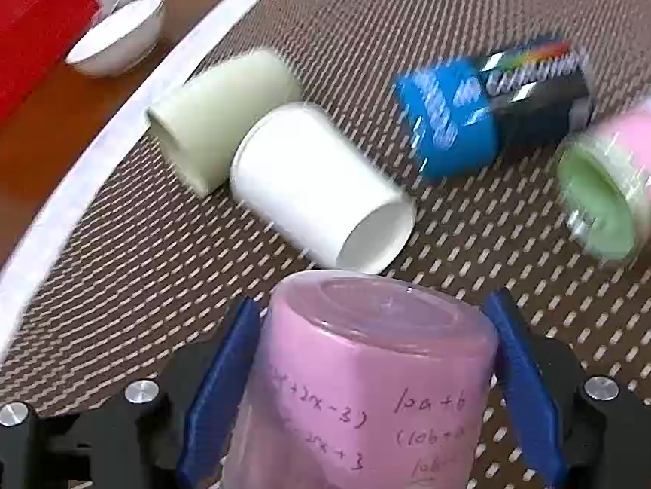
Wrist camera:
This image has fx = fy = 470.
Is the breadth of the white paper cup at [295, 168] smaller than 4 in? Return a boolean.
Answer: True
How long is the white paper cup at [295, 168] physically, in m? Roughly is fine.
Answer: I make the white paper cup at [295, 168] about 0.10 m.
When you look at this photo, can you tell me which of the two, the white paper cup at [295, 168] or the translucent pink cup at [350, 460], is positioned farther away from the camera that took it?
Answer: The white paper cup is the farther one.
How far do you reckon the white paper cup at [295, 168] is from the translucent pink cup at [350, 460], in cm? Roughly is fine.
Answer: Just about 17 cm.
